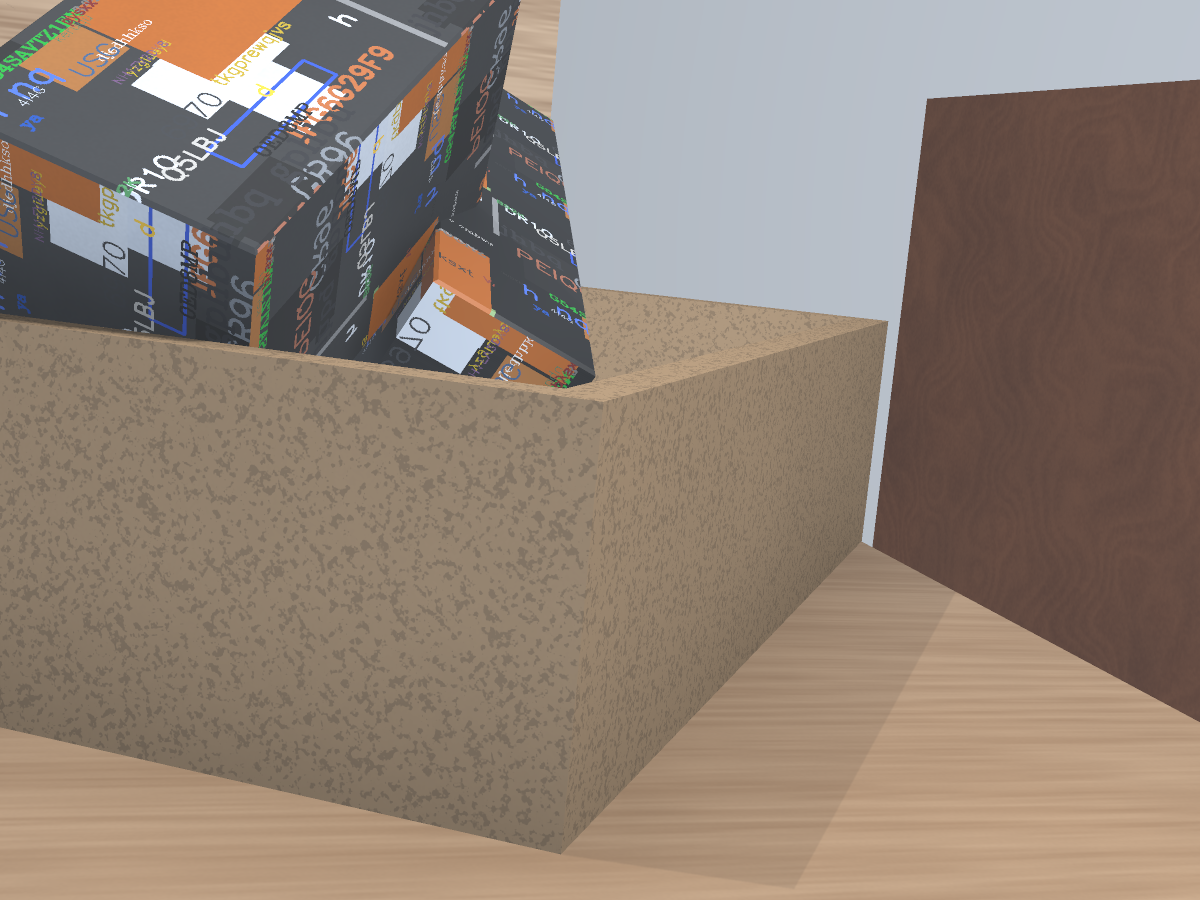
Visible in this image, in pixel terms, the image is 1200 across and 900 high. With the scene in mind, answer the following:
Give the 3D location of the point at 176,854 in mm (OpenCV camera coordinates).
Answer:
(-66, 63, 249)

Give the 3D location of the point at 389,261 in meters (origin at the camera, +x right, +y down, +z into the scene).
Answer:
(-0.046, -0.041, 0.348)

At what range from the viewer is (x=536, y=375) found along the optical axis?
35.3 centimetres

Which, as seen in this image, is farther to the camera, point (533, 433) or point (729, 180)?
point (729, 180)

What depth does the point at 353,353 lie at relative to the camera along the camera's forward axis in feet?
1.16

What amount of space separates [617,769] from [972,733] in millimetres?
97

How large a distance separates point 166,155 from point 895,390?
0.77 meters

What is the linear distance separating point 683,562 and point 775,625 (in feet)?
0.36

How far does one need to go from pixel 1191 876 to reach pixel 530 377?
0.544 feet

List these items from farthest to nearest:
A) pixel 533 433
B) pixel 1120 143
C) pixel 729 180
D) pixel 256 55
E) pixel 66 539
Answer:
pixel 729 180
pixel 1120 143
pixel 256 55
pixel 66 539
pixel 533 433

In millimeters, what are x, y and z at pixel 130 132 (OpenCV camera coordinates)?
(-84, -57, 286)

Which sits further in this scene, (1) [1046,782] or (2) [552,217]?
(2) [552,217]

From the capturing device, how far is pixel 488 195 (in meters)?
0.41

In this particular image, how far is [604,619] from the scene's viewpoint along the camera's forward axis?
26.8cm

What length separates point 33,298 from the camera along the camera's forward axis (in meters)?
0.30

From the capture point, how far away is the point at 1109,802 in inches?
12.29

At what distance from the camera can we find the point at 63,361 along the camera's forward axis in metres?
0.28

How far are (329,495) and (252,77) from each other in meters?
0.09

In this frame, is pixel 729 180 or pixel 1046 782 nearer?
pixel 1046 782

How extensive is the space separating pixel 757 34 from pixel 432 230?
4177 millimetres

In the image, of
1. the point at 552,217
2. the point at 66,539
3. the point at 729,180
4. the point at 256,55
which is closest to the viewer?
the point at 66,539

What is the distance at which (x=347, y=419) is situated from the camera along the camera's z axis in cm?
26.6

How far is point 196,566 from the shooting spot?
27.9cm
